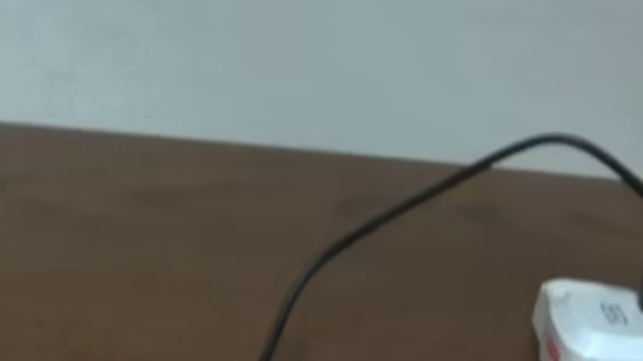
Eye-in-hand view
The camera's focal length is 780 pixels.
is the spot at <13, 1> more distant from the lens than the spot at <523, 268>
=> Yes
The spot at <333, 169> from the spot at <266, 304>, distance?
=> Approximately 19.0 cm
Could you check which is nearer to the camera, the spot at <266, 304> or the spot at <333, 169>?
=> The spot at <266, 304>
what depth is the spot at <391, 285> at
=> Approximately 45.7 cm
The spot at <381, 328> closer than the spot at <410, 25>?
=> Yes
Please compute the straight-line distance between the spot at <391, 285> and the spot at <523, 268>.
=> Approximately 8.9 cm
